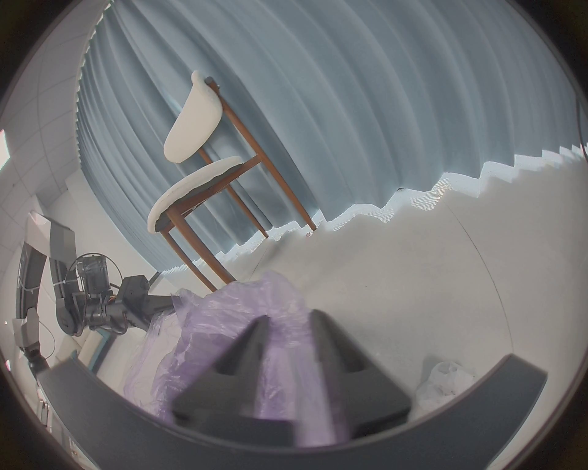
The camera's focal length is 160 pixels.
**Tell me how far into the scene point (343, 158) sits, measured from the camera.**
Point (343, 158) lies at roughly 517 millimeters from the camera.

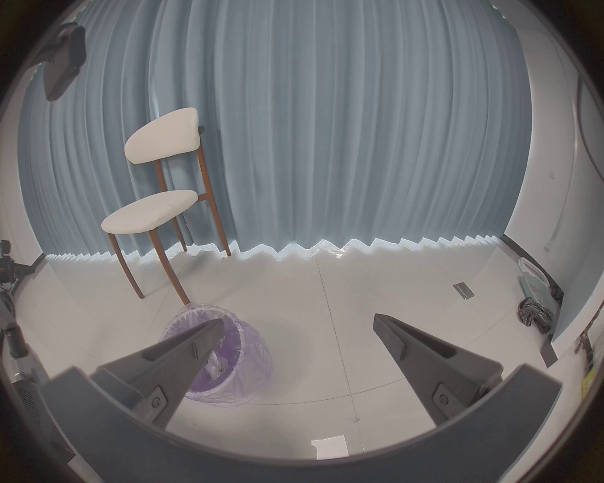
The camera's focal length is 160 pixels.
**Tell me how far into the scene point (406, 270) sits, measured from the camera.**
Point (406, 270) lies at roughly 838 millimeters from the camera.

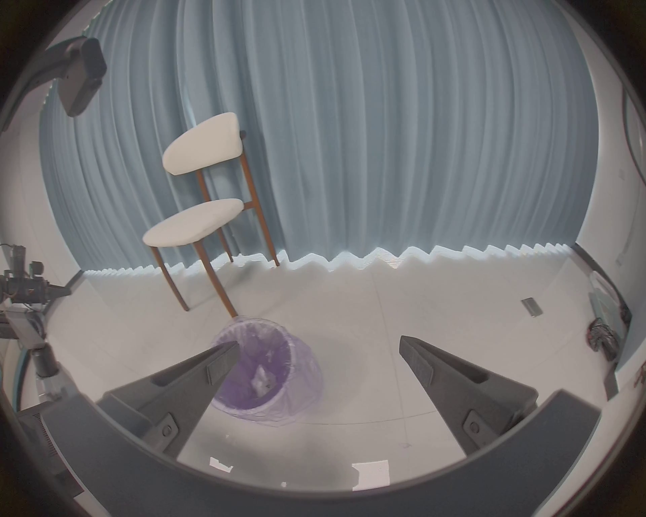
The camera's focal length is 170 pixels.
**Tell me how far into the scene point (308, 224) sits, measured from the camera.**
Point (308, 224) lies at roughly 910 millimeters from the camera.

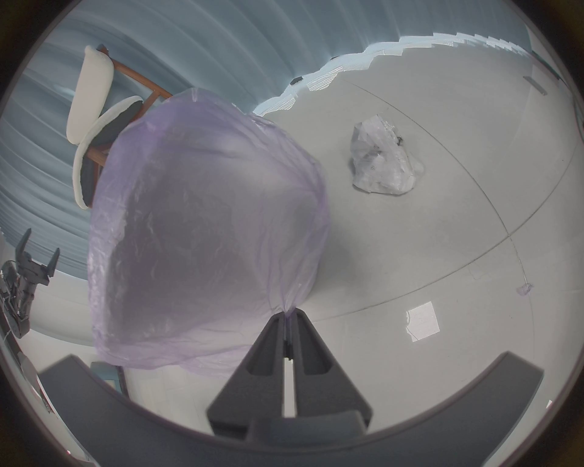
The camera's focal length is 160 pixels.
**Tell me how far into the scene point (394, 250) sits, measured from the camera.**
Point (394, 250) lies at roughly 197 millimeters from the camera.

